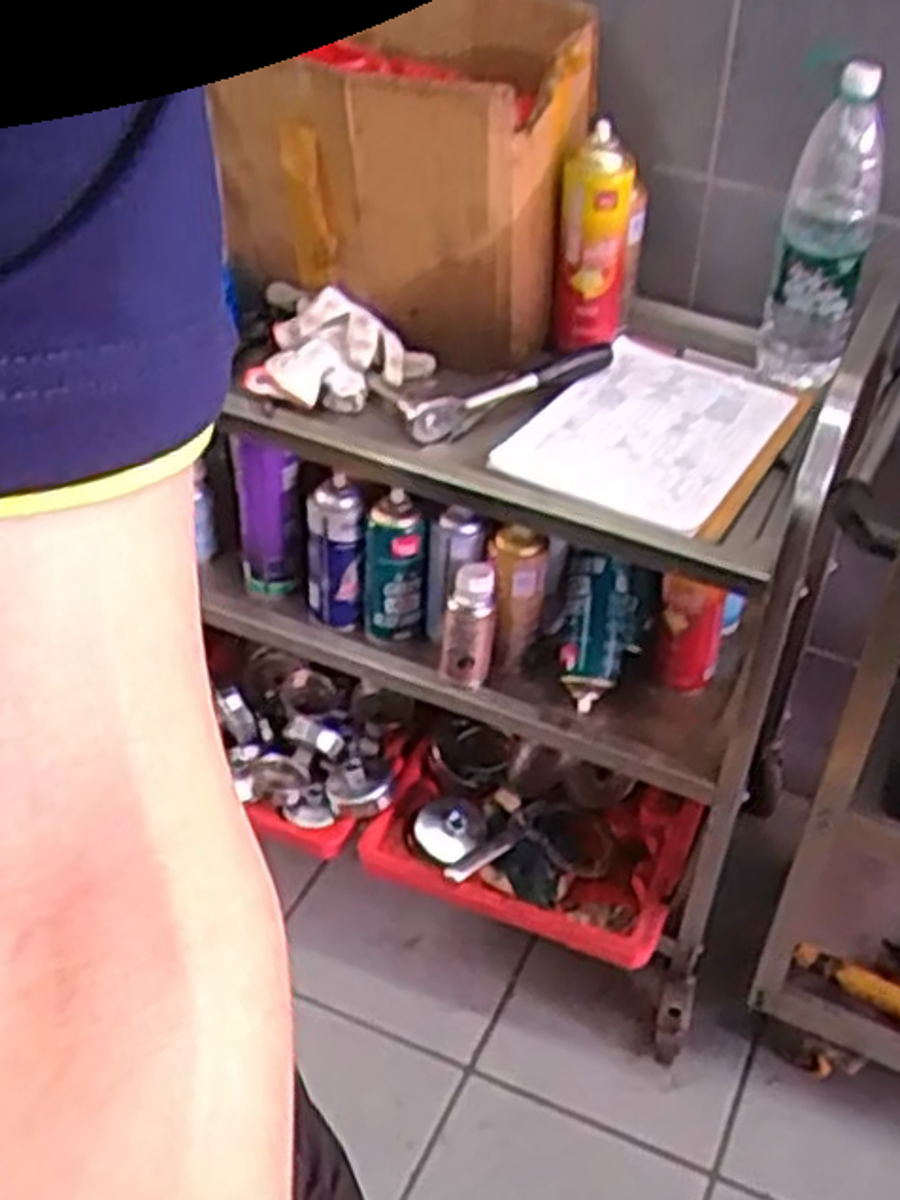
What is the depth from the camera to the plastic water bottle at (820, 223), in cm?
125.1
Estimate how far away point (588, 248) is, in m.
1.223
